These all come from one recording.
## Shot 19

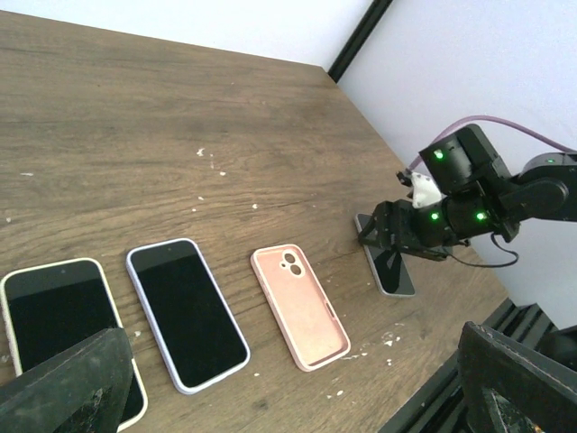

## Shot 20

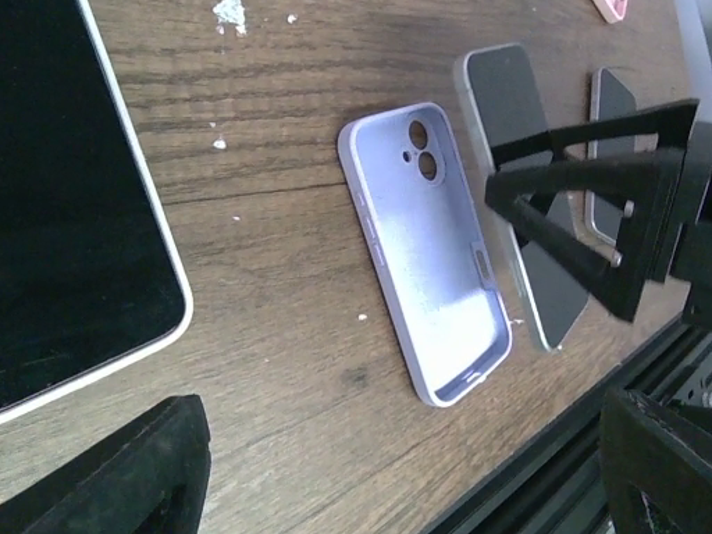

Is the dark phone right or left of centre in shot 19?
right

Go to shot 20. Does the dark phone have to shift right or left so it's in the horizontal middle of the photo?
right

